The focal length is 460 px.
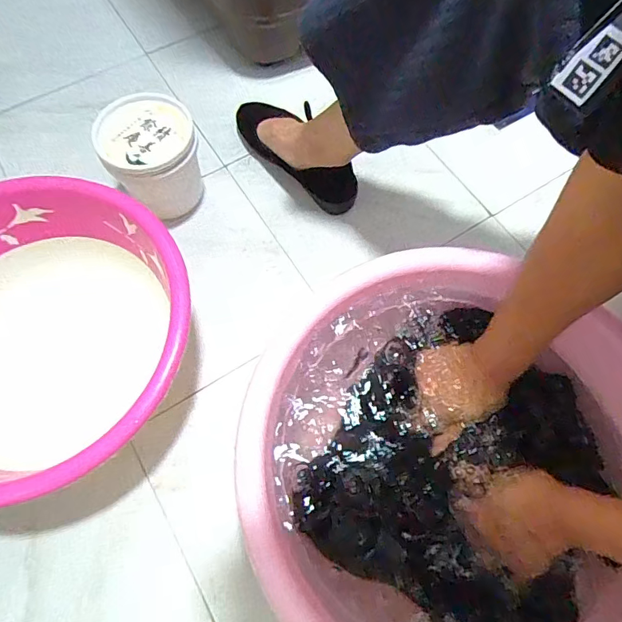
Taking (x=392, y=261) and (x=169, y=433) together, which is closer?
(x=392, y=261)

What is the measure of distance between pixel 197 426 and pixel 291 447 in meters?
0.173

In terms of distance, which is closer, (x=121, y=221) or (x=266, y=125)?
(x=121, y=221)

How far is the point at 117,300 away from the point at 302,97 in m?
0.456

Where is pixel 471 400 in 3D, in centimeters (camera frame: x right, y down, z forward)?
(16.5, 9.1, 46.7)

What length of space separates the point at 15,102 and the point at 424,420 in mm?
797

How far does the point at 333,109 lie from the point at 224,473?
0.476 m

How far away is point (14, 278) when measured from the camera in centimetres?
58.8

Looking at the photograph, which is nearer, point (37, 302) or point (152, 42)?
point (37, 302)

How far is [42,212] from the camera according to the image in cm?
56.2

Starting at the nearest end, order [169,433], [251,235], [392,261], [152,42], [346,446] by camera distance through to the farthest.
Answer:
[346,446] → [392,261] → [169,433] → [251,235] → [152,42]

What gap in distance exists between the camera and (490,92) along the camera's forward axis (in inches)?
16.06

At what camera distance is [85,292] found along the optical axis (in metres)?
0.648

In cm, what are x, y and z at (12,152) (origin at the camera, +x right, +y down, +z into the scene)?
(-47.4, -25.1, 72.5)

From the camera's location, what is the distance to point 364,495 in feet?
1.425

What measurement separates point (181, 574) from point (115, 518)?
0.100 metres

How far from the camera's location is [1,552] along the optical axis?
0.499 metres

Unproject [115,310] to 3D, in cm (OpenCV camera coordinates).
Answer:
(-29.1, -0.1, 68.2)

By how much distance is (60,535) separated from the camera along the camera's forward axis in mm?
515

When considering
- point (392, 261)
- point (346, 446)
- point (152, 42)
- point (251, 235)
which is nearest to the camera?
point (346, 446)

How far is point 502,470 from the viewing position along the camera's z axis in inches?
17.27

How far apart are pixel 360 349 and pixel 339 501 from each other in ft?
0.508

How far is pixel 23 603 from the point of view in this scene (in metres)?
0.491
